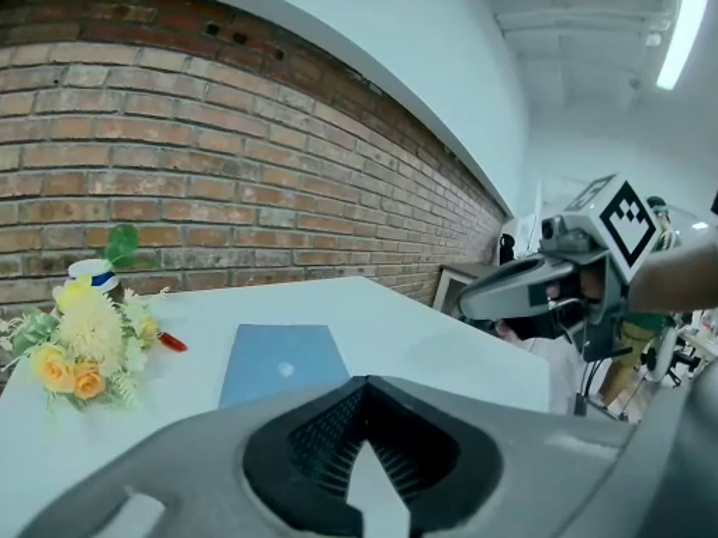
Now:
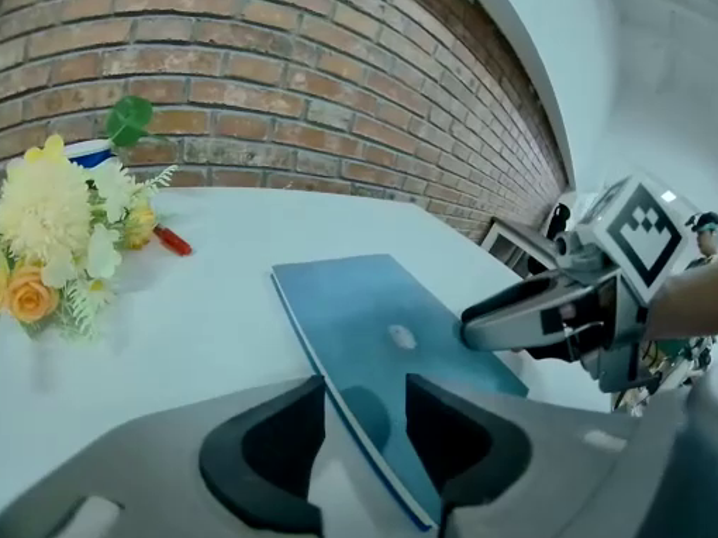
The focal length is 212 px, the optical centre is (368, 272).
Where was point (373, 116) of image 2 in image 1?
[313, 211]
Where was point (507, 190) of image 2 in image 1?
[447, 239]
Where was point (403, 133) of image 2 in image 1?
[340, 219]
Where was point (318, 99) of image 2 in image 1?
[266, 206]
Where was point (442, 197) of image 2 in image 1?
[388, 262]
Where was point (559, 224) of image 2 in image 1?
[507, 252]
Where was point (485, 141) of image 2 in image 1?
[414, 206]
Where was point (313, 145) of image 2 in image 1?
[267, 244]
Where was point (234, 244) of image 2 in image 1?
[216, 339]
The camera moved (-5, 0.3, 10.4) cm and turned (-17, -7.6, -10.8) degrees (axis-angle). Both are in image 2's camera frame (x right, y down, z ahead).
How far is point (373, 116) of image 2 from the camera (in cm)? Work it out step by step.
In image 1: (313, 211)
Lens distortion: too large to triangulate
Depth by eye ~ 48.2 cm
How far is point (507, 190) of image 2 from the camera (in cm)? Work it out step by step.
In image 1: (447, 239)
Lens distortion: too large to triangulate
Depth by eye ~ 112.6 cm
